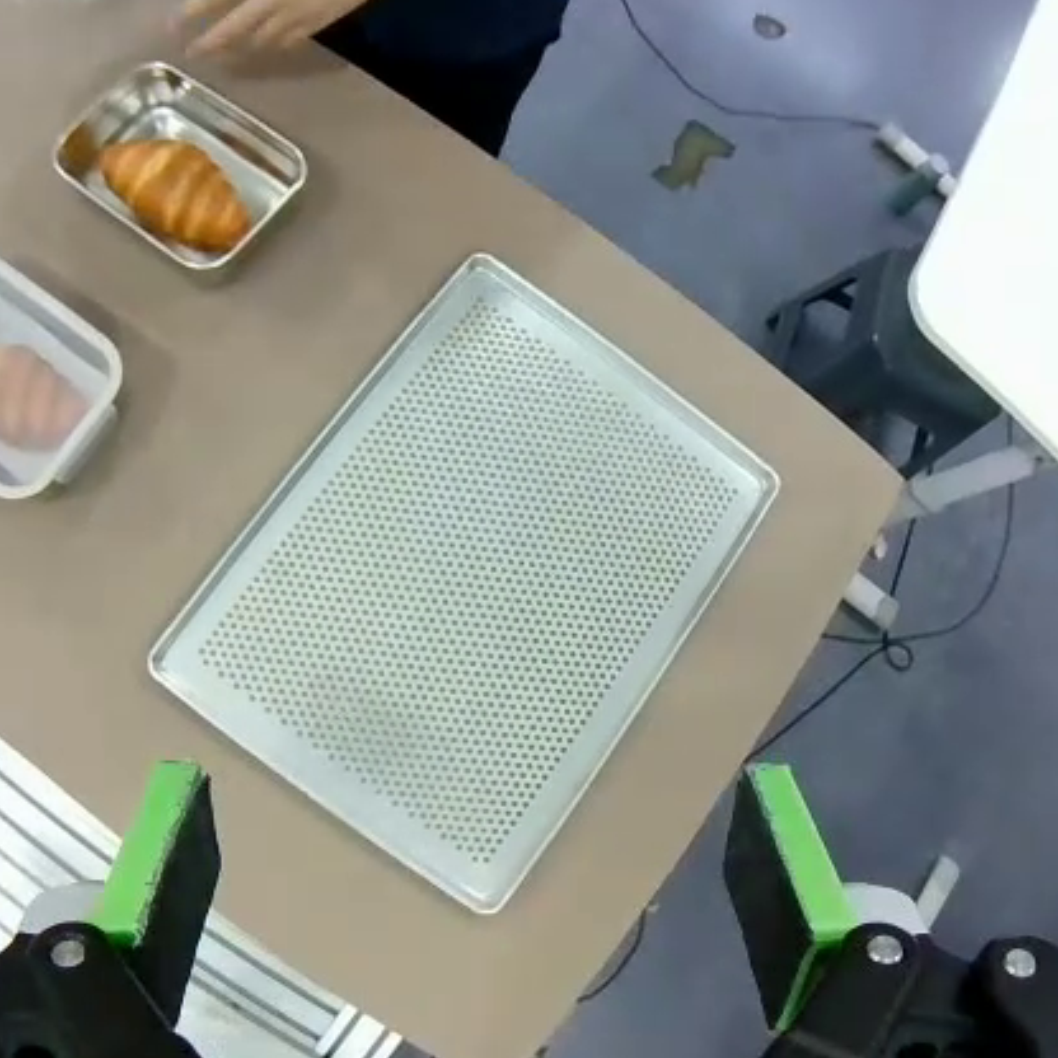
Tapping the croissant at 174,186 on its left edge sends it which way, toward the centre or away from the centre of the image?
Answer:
Toward the centre
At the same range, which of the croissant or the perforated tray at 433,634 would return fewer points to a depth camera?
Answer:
The croissant
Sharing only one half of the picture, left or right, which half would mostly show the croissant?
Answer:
Left
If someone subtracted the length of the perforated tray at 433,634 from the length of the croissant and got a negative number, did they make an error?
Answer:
No
